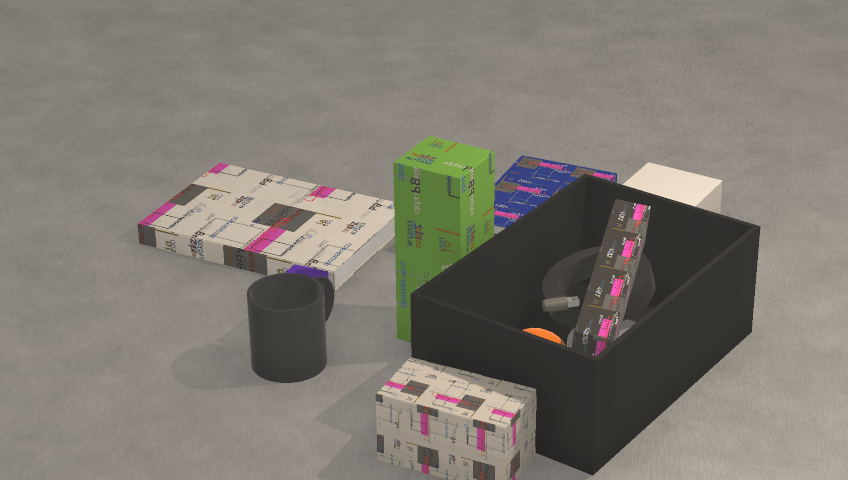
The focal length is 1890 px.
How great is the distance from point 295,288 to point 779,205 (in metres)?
0.60

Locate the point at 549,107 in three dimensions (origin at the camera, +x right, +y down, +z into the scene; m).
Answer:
(0.157, -0.166, 2.367)

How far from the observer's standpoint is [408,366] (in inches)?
67.10

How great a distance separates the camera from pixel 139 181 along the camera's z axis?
7.215 feet

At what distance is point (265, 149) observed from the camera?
2.27 m

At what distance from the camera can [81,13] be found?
8.749 ft

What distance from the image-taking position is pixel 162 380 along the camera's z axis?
71.73 inches

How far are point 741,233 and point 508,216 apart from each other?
326 mm

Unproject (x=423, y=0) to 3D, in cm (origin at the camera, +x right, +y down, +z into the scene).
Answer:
(-0.1, -34.2, 269.5)

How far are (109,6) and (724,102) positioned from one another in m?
0.90

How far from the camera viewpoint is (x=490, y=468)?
1644mm

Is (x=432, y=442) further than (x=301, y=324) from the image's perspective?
No

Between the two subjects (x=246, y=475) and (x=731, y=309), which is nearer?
(x=246, y=475)

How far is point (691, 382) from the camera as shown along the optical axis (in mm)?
1799

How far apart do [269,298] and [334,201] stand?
0.27m

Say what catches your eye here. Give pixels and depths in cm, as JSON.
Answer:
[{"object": "plug", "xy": [560, 303], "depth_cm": 180.4}, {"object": "box", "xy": [455, 423], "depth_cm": 163.9}]

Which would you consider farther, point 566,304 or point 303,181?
point 303,181

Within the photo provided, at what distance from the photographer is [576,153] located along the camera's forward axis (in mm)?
2251
